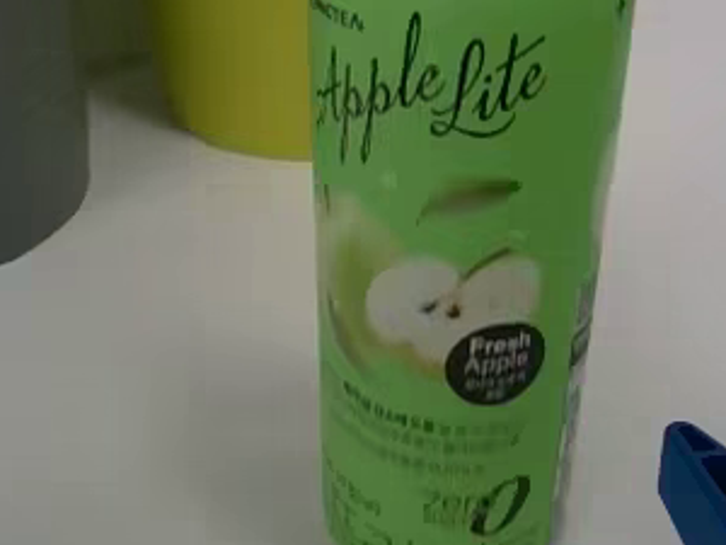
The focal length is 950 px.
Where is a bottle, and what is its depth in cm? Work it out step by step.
Pixel: (468, 136)
Edge pixels: (313, 125), (618, 125)
Size in the image = 618 − 313 = 305 px
Real size ≈ 5.8 cm
Depth = focal length × real size ÷ size in the image = 950 × 5.8 ÷ 305 = 18.1 cm
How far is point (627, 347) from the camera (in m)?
0.313
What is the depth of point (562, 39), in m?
0.161
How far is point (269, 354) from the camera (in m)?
0.316
